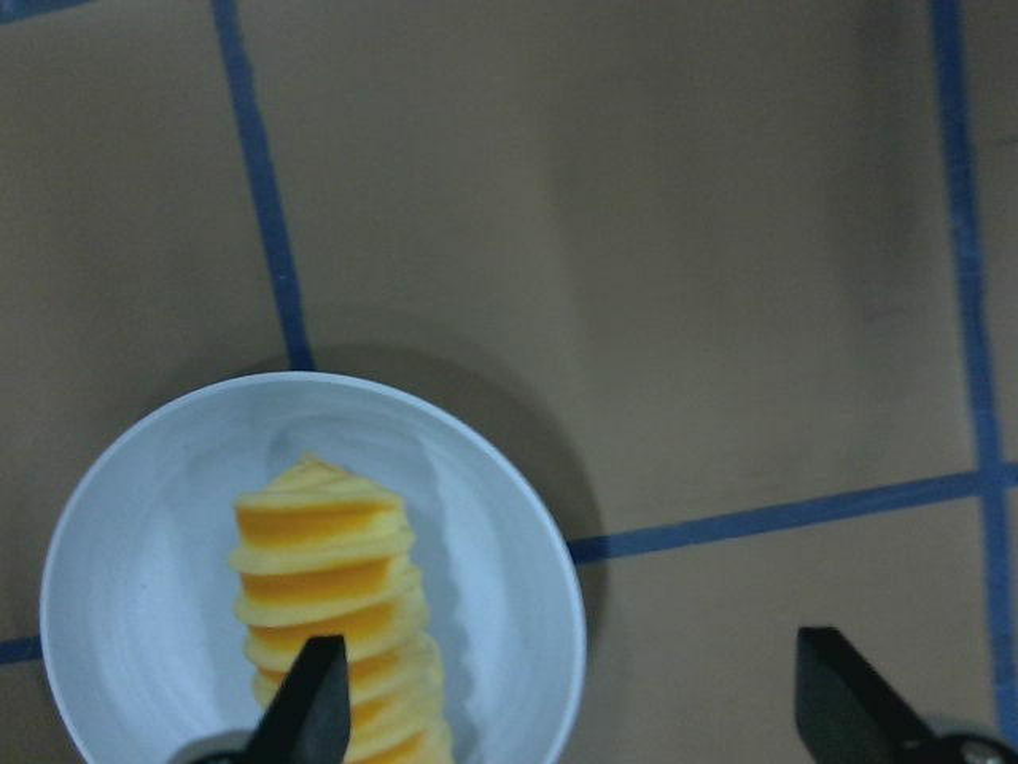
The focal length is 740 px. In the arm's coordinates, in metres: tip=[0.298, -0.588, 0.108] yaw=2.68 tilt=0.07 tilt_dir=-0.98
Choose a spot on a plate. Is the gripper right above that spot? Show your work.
Plate: at (143, 635)
Spot straight below the gripper: (563, 507)
Error right in the picture ≈ -0.167 m
Error up in the picture ≈ -0.050 m
Picture right, in the arm's axes = (cos(yaw), sin(yaw)) = (cos(2.68), sin(2.68)) = (-0.895, 0.445)
Picture up, in the arm's axes = (-sin(yaw), cos(yaw)) = (-0.445, -0.895)
Move = error right × picture right + error up × picture up = -0.167 × (-0.895, 0.445) + (-0.050) × (-0.445, -0.895) = (0.172, -0.030) m
Target = tip + move = (0.298, -0.588) + (0.172, -0.030) = (0.470, -0.618) m
Distance to move = √(0.172² + (-0.030)²) = 0.175 m
Lined up (within 0.02 m)? 0.175 ≥ 0.02, so no
